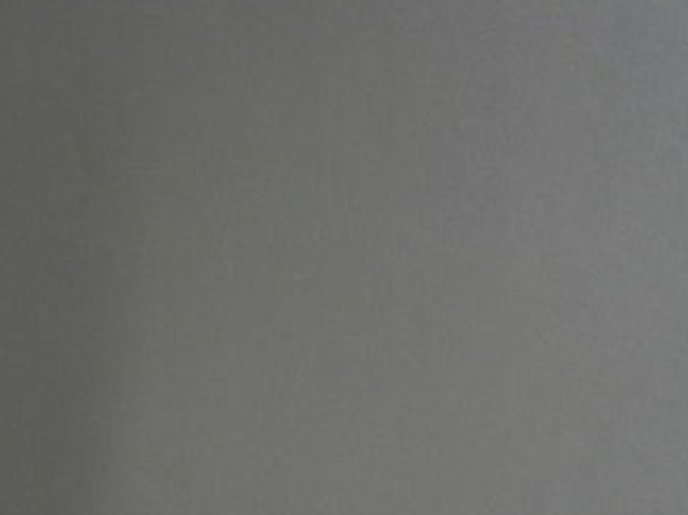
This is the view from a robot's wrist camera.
Query: Say whether the spot at pixel column 539, row 457 is located less than 200 millimeters from the camera that shot this.
Result: No.
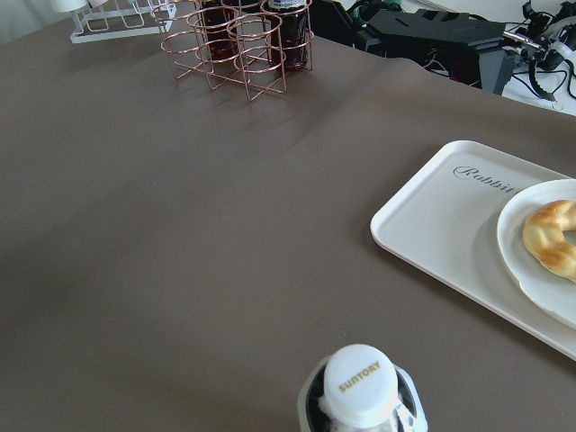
Query: Say whether the spot at pixel column 266, row 346 is located less than 900 millimeters from the camera that shot this.
Result: Yes.
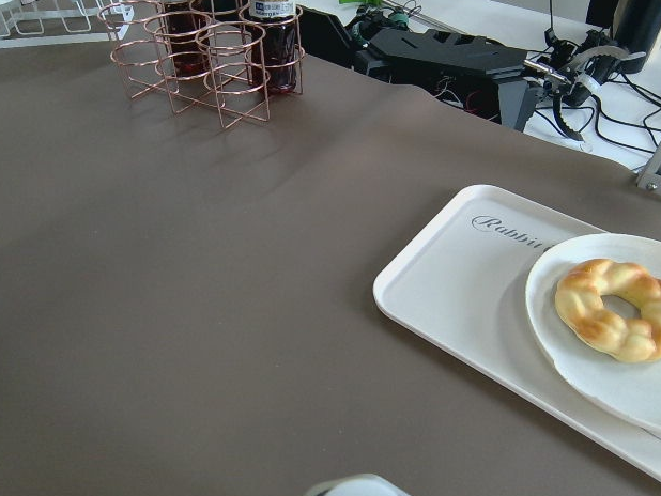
Query: Say whether the spot at pixel column 578, row 366 is located less than 200 millimeters from the camera that shot this.
Result: No.
